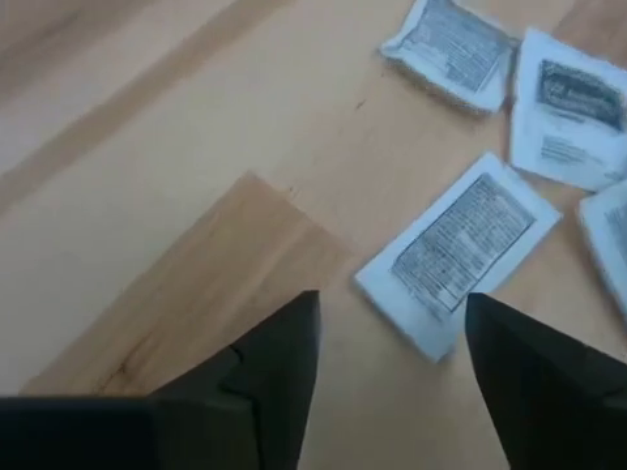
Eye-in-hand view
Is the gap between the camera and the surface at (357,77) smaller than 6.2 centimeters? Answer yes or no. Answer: No
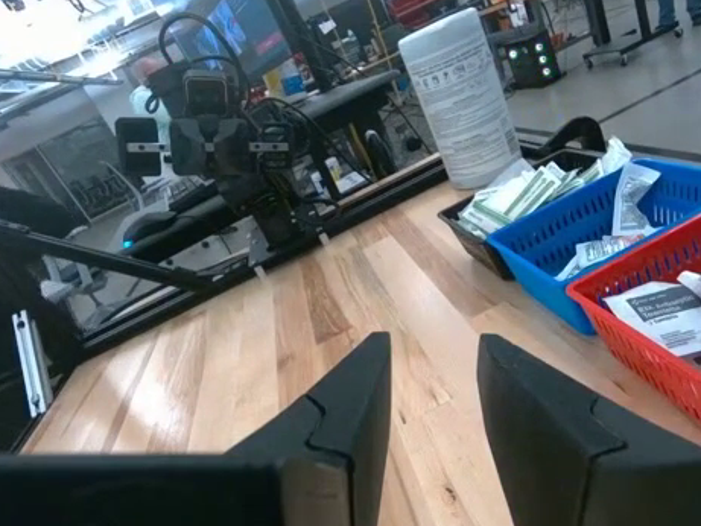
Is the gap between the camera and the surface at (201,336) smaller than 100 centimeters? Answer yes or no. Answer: Yes
